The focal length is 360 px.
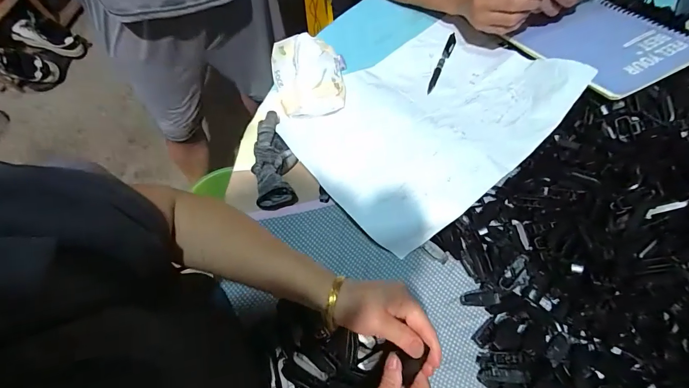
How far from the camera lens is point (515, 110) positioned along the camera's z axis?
568 millimetres

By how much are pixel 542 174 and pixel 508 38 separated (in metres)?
0.274

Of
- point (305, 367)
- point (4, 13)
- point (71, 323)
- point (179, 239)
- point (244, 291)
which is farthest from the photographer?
point (4, 13)

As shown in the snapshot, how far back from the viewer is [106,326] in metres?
0.232

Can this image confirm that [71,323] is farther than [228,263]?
No

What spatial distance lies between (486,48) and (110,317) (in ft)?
2.224

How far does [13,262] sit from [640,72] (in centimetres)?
72.2

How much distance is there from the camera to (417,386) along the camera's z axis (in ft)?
1.103

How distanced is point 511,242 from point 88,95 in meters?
2.027

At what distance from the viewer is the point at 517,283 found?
1.620 ft

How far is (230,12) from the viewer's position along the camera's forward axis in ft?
2.340

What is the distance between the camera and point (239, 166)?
586 mm

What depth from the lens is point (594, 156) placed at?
0.491 m

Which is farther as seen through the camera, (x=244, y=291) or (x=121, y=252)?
(x=244, y=291)

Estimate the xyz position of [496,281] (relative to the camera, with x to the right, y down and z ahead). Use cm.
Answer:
(20.3, 11.7, 48.2)

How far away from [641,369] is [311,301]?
1.403 feet

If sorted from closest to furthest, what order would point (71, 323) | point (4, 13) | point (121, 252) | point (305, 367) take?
point (71, 323), point (121, 252), point (305, 367), point (4, 13)

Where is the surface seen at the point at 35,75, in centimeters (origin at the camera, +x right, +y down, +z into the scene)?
(-135.6, -51.8, 158.0)

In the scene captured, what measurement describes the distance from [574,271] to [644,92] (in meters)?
0.277

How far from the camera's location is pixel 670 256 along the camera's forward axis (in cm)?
44.4

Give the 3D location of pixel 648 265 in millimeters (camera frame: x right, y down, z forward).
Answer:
(383, 90, 453)

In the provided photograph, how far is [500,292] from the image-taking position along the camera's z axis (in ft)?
1.564

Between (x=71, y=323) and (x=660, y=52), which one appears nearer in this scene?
(x=71, y=323)
